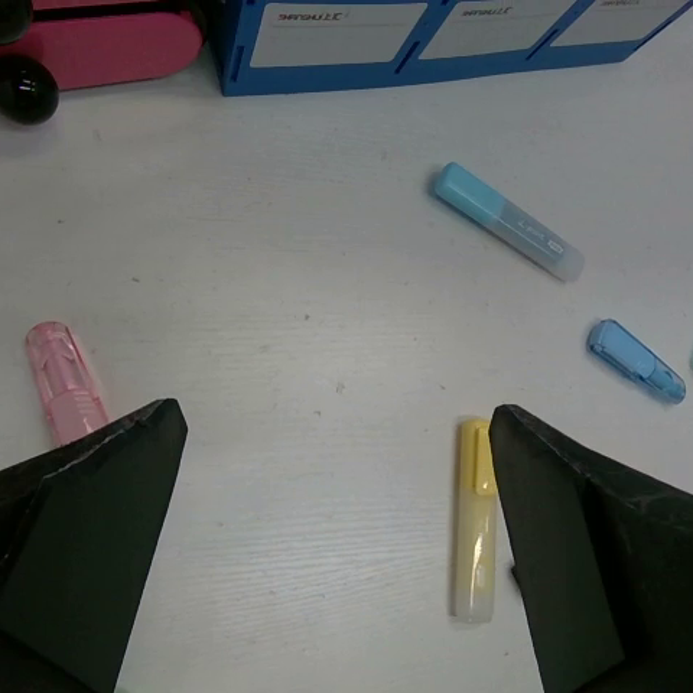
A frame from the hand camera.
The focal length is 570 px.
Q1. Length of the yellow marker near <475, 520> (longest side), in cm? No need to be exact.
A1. 12 cm

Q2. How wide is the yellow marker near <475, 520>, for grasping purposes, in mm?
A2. 25 mm

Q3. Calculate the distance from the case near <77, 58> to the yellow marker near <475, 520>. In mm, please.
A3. 327 mm

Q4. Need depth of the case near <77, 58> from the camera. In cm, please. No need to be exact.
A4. 28 cm

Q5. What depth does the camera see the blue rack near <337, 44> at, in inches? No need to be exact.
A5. 12 in

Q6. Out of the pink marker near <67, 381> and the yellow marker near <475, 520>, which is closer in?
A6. The pink marker

